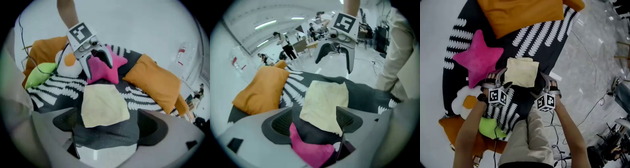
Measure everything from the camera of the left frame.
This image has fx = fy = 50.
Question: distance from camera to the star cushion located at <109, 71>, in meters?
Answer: Its depth is about 0.338 meters.

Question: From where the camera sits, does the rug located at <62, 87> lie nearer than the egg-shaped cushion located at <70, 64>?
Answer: yes

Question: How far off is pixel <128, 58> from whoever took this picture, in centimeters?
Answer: I'd estimate 43.8 centimeters.

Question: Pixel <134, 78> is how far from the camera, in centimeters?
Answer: About 37.9 centimeters.

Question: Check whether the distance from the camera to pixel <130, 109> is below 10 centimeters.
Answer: no

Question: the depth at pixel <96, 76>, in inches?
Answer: Estimated at 13.7 inches.

